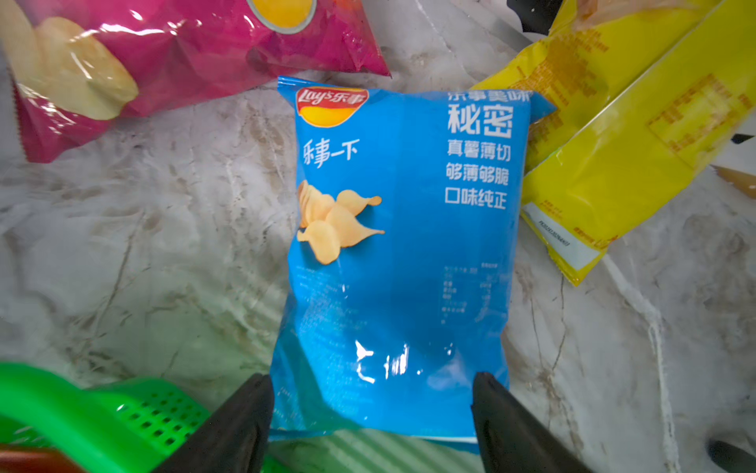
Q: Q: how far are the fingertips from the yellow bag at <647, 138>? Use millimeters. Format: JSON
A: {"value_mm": 180}
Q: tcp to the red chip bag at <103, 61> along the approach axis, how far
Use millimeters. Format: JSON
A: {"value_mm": 111}
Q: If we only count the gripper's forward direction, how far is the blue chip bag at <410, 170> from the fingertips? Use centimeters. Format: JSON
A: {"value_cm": 6.8}
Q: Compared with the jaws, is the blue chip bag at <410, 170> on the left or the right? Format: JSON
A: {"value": "right"}
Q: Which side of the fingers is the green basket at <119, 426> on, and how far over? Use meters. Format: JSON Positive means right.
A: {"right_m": -0.101}
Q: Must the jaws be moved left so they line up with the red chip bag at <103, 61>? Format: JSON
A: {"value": true}
